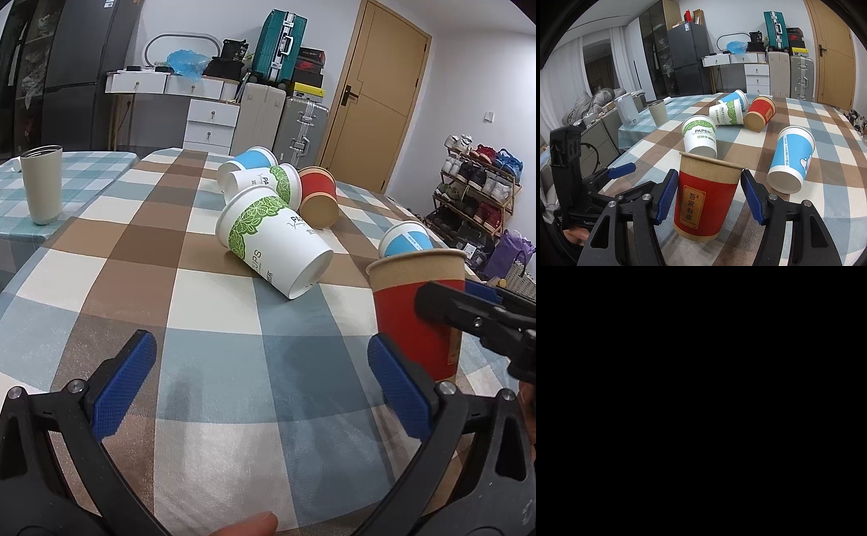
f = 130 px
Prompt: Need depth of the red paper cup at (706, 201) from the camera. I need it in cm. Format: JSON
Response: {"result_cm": 9.2}

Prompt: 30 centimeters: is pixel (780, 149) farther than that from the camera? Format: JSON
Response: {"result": false}

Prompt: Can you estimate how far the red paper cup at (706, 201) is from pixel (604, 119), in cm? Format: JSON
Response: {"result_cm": 108.4}

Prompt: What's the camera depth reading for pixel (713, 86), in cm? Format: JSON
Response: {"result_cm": 212.8}

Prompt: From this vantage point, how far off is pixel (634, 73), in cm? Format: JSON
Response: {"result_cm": 240.8}

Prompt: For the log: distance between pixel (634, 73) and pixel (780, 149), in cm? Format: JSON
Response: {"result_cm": 345.4}

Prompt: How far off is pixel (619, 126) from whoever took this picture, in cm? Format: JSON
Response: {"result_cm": 88.4}

